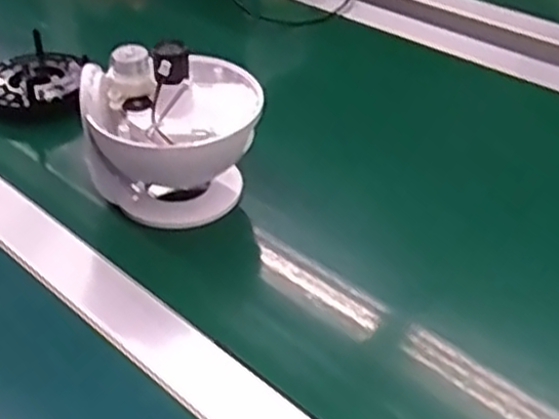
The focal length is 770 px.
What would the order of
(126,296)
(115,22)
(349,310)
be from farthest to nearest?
(115,22), (126,296), (349,310)

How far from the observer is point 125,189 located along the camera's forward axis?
54.4 cm

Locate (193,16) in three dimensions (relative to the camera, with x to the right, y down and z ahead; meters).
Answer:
(-0.113, -0.251, 1.001)

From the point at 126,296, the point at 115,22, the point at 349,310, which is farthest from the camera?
the point at 115,22

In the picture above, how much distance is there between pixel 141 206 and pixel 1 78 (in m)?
0.224

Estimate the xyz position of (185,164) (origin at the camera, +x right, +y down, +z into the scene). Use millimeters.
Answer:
(-61, -29, 492)

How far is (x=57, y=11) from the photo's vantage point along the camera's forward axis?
999 millimetres

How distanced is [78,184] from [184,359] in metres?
0.210

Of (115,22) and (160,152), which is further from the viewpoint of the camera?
(115,22)

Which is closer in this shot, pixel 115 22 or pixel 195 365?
pixel 195 365

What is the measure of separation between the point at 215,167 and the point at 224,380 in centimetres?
20.1

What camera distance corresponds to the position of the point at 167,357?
1.959 ft

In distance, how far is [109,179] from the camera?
536 mm

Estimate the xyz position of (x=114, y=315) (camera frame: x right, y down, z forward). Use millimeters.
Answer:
(-124, 79, 568)

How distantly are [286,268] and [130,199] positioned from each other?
129 mm

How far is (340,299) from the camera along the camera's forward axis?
46.6cm

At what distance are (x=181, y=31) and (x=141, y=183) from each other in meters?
0.510

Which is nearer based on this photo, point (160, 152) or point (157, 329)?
point (160, 152)

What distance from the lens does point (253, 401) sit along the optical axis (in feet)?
2.077

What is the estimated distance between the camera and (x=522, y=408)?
400 millimetres

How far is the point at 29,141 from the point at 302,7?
45.9cm

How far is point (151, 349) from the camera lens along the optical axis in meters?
0.591

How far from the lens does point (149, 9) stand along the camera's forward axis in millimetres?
997
